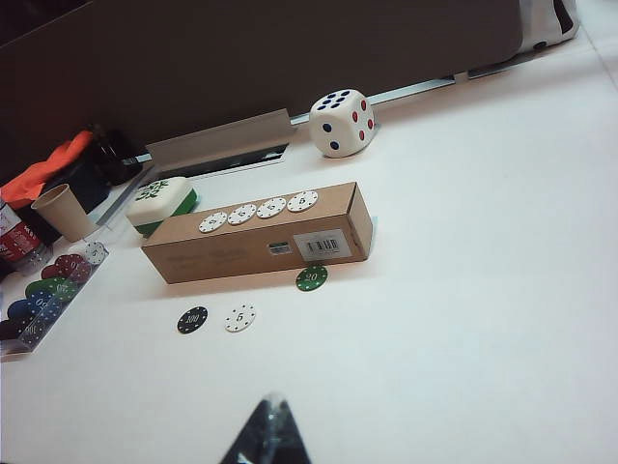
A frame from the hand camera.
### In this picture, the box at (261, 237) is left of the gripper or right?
left

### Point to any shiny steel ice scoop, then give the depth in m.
no shiny steel ice scoop in view

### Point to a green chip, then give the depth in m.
(310, 278), 0.504 meters

